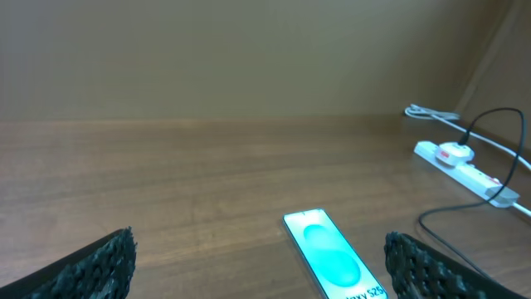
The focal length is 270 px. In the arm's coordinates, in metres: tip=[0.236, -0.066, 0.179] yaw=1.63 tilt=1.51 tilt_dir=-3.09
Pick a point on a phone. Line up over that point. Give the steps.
Phone: at (343, 276)
Where the gripper would land: below the picture
Offset right in the picture ≈ 0.117 m
Offset up in the picture ≈ 0.129 m
Picture right, in the arm's axes = (cos(yaw), sin(yaw)) = (cos(1.63), sin(1.63)) = (-0.059, 0.998)
Picture up, in the arm's axes = (-sin(yaw), cos(yaw)) = (-0.998, -0.059)
Move = offset right * picture right + offset up * picture up = 0.117 * (-0.059, 0.998) + 0.129 * (-0.998, -0.059) = (-0.136, 0.109) m
Goal = tip + move = (0.236, -0.066) + (-0.136, 0.109) = (0.100, 0.043) m
Distance to move = sqrt((-0.136)^2 + 0.109^2) = 0.174 m
Lined up before moving (within 0.02 m)? 0.174 >= 0.02, so no
